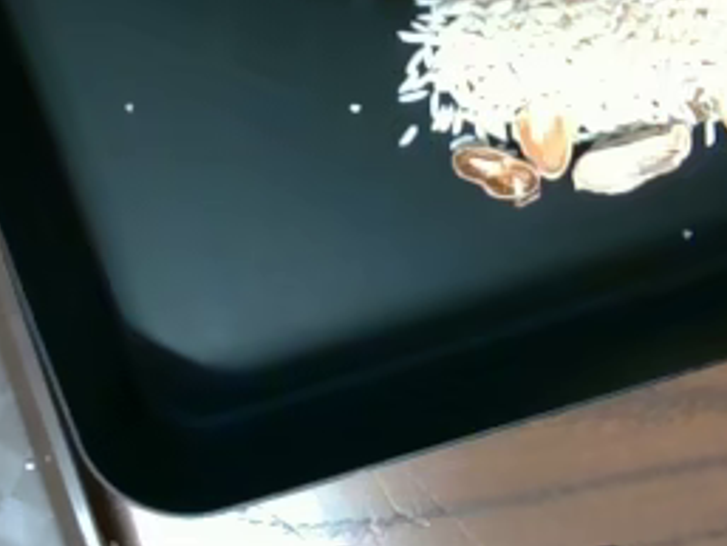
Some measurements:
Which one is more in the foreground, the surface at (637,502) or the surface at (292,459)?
The surface at (292,459).
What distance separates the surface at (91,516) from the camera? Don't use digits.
Twenty-four centimetres.
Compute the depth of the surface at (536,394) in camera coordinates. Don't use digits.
Twenty-two centimetres.
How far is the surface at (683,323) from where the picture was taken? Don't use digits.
Twenty-three centimetres.
